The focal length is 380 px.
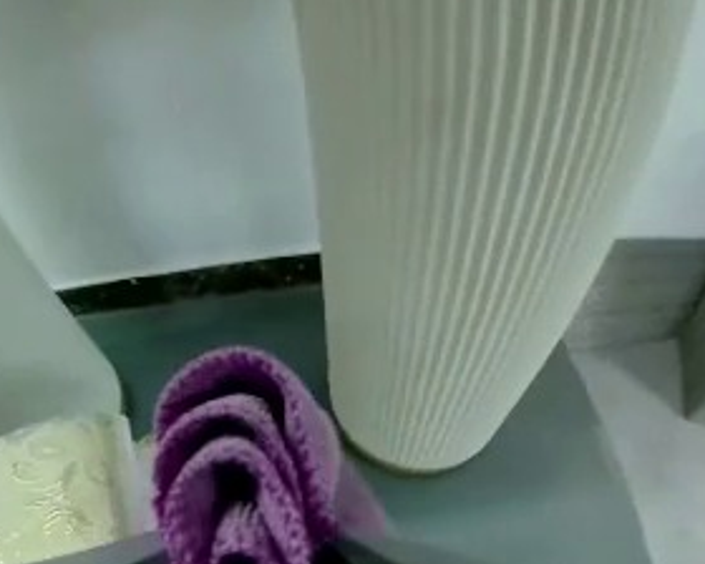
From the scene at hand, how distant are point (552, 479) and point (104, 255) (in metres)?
0.944

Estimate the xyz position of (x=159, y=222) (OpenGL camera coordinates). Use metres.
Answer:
(-0.370, 0.125, -0.680)

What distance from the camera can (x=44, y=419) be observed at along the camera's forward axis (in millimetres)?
391

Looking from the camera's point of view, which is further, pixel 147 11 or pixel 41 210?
pixel 41 210

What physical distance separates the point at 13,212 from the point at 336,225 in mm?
703

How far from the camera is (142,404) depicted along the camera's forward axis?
2.047 feet

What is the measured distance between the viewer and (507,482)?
544 mm

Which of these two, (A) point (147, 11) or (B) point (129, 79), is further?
(B) point (129, 79)

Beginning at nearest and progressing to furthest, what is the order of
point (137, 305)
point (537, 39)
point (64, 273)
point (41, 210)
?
1. point (537, 39)
2. point (41, 210)
3. point (64, 273)
4. point (137, 305)

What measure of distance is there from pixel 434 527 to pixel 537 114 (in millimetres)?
533

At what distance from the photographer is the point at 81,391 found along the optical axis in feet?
1.565

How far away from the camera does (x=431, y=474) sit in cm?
54.9

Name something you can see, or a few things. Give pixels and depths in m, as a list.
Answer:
- purple knitted cloth [245,469]: 0.066 m

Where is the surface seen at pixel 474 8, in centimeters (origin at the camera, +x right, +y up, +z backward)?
(6.1, 12.6, -16.2)

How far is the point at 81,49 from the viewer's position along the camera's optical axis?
1.470 feet

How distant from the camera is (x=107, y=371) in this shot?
60.0 cm

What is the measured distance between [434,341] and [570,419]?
1.542 feet

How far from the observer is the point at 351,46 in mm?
218
